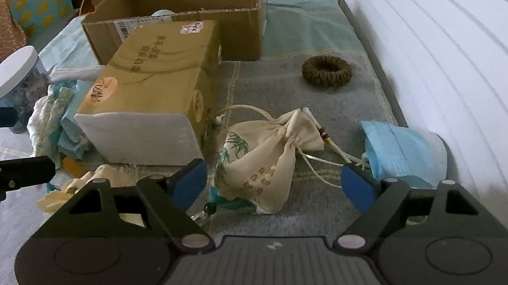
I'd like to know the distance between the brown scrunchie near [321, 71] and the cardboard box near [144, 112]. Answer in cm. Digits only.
15.7
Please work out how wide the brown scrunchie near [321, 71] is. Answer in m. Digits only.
0.047
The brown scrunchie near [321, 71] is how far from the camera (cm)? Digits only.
24.0
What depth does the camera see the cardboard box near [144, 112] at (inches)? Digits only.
6.0
